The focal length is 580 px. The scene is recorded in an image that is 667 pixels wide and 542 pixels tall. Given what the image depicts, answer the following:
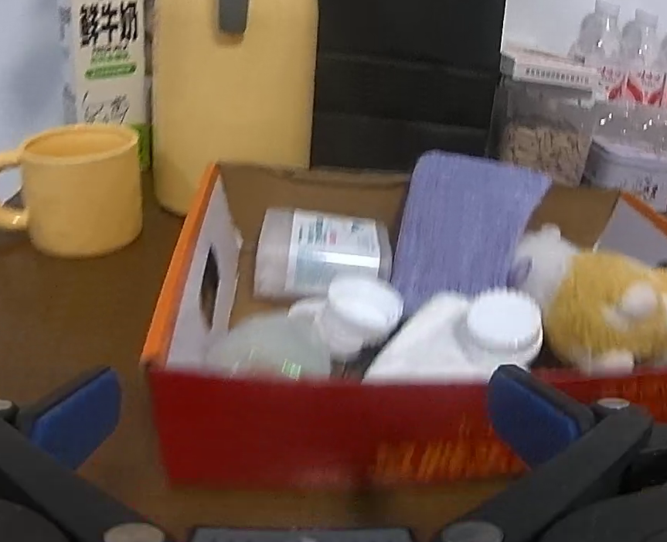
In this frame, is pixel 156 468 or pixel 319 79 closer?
pixel 156 468

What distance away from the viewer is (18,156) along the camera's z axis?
0.38 metres

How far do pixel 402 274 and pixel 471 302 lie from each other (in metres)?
0.06

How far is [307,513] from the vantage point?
230 mm

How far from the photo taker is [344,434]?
21.7 cm

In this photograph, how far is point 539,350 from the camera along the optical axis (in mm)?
274

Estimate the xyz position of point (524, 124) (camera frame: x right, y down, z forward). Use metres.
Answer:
(0.202, -0.151, 0.571)

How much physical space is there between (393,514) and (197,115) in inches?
12.81

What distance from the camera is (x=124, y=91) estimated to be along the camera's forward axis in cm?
51.1

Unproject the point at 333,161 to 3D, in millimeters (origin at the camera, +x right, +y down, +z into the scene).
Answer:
(0, -114, 598)

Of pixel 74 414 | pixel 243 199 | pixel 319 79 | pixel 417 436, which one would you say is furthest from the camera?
pixel 319 79

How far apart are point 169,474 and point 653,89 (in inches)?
26.90

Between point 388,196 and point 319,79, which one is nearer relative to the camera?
point 388,196

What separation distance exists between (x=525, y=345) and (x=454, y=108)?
0.37 metres

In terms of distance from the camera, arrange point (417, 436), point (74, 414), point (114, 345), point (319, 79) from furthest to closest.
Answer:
point (319, 79) > point (114, 345) > point (417, 436) > point (74, 414)

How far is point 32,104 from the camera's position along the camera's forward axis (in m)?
0.67

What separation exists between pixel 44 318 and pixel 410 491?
0.24 metres

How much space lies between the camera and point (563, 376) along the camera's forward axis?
213mm

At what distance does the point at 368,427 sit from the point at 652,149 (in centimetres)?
58.0

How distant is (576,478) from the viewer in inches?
2.91

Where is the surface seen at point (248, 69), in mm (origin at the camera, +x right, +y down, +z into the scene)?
(-63, -151, 413)

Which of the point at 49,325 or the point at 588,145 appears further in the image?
the point at 588,145

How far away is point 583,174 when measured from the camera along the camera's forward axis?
0.63 m
